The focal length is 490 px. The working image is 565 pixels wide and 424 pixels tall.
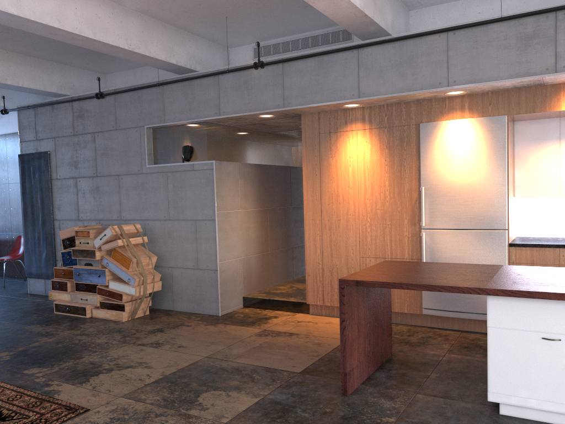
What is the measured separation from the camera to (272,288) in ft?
25.6

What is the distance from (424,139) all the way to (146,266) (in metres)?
4.12

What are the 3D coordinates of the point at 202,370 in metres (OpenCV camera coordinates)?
(-0.96, 1.41, 4.66)

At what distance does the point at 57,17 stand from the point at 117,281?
3.34 metres

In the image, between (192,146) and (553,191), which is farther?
(192,146)

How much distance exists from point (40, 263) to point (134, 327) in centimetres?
343

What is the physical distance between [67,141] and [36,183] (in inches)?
42.4

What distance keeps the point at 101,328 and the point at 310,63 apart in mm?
4257

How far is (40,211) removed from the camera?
850cm

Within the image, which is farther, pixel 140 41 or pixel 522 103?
pixel 140 41

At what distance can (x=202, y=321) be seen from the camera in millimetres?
6528

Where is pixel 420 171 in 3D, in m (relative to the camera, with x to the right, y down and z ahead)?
(1.39, -0.61, 5.81)

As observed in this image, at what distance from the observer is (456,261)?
561 centimetres

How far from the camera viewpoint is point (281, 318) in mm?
6525

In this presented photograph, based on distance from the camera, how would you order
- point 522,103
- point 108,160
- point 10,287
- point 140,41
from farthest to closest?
point 10,287 > point 108,160 > point 140,41 > point 522,103

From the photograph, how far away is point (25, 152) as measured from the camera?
8.66 m

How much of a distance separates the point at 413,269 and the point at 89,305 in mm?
4842

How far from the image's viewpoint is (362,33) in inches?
221

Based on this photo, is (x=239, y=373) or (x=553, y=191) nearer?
(x=239, y=373)

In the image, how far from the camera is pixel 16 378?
4.60 m

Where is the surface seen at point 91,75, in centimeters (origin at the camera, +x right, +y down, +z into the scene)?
(-381, -264, 877)

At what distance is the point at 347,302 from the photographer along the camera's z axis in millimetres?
3970

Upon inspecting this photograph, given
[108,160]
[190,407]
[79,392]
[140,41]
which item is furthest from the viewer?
[108,160]
